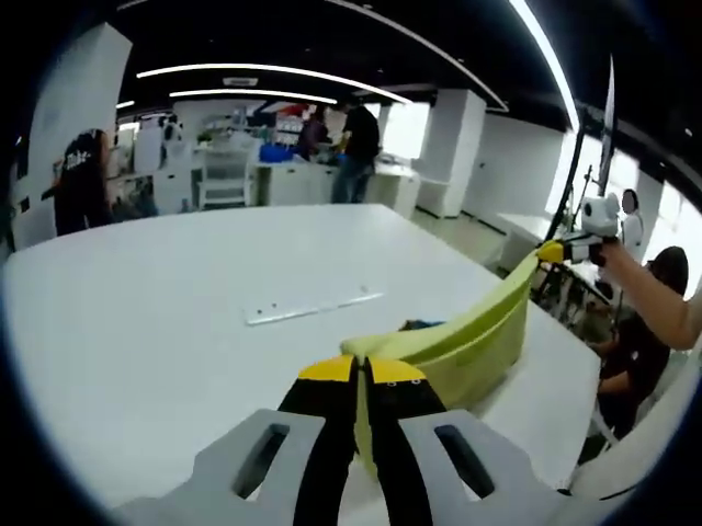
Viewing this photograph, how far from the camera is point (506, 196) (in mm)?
3801

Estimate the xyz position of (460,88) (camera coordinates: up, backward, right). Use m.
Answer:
(3.163, -3.120, 1.830)

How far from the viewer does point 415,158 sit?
4591 millimetres

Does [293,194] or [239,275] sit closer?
[239,275]

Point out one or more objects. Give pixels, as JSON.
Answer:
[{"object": "band", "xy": [483, 335]}, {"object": "white table", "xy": [143, 318]}]

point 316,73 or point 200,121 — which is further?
point 200,121

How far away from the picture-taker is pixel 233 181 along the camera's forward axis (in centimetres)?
177.7

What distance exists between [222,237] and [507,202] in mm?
4710

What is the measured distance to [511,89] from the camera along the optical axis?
2432 mm

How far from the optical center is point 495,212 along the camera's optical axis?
4059 mm

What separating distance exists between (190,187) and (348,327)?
204.6cm

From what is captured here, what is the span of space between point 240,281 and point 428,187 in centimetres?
404.9

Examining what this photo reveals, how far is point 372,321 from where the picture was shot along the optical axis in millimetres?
423

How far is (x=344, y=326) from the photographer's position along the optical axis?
401 millimetres

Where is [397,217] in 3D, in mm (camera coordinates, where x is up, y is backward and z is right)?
(192, -1022, 166)

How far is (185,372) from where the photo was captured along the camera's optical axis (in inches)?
9.27

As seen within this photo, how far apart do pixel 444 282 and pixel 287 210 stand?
2.033 feet
